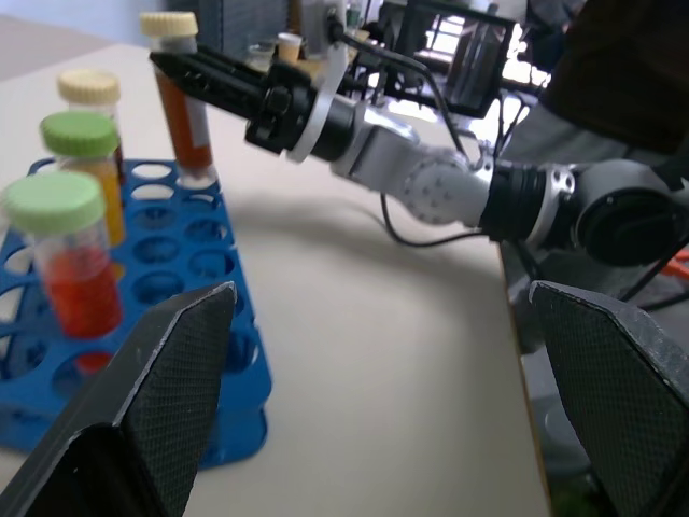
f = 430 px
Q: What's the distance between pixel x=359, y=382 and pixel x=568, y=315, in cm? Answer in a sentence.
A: The real-world distance between pixel x=359, y=382 and pixel x=568, y=315 is approximately 18.7 cm.
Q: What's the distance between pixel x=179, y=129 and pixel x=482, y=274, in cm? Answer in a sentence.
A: The real-world distance between pixel x=179, y=129 and pixel x=482, y=274 is approximately 27.0 cm.
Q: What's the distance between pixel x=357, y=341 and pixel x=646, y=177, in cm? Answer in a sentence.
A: The real-world distance between pixel x=357, y=341 and pixel x=646, y=177 is approximately 22.6 cm.
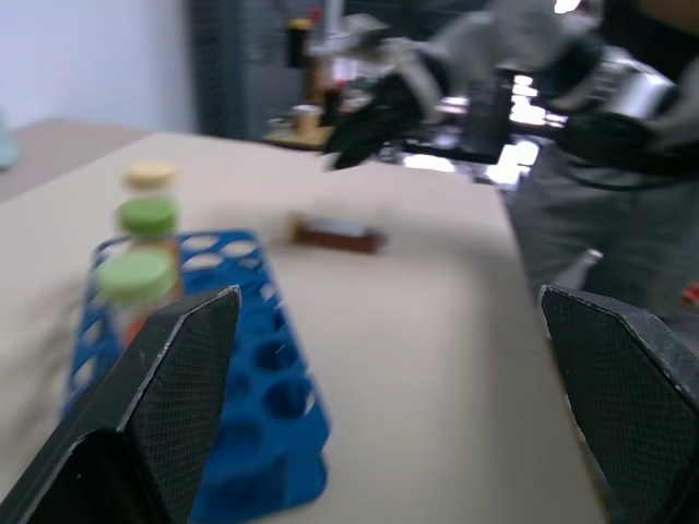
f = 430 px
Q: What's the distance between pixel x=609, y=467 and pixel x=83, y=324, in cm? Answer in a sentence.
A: The real-world distance between pixel x=609, y=467 and pixel x=83, y=324 is approximately 28.2 cm.
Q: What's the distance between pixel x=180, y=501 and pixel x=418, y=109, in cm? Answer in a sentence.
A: The real-world distance between pixel x=180, y=501 and pixel x=418, y=109 is approximately 40.1 cm.
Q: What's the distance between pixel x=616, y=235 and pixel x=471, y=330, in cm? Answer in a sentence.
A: The real-world distance between pixel x=616, y=235 and pixel x=471, y=330 is approximately 71.6 cm.
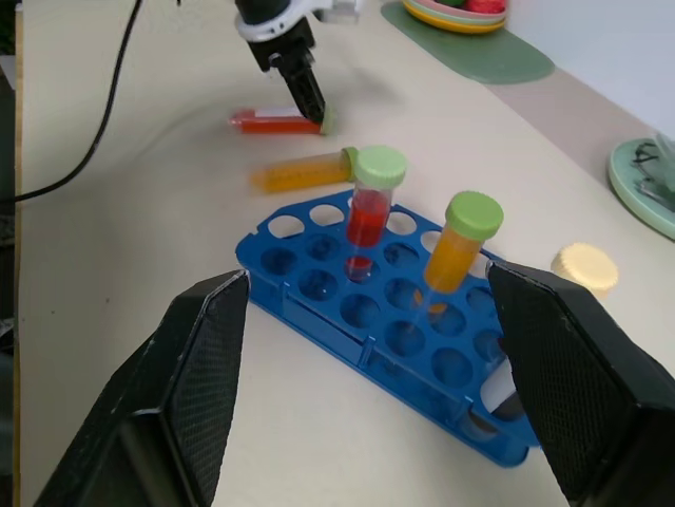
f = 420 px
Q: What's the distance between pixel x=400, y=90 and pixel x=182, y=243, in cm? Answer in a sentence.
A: The real-world distance between pixel x=400, y=90 and pixel x=182, y=243 is approximately 36.8 cm.
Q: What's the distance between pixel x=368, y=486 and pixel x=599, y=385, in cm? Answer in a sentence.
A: The real-world distance between pixel x=368, y=486 and pixel x=599, y=385 is approximately 22.5 cm.
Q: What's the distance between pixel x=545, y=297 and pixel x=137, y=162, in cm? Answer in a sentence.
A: The real-world distance between pixel x=545, y=297 and pixel x=137, y=162 is approximately 41.6 cm.
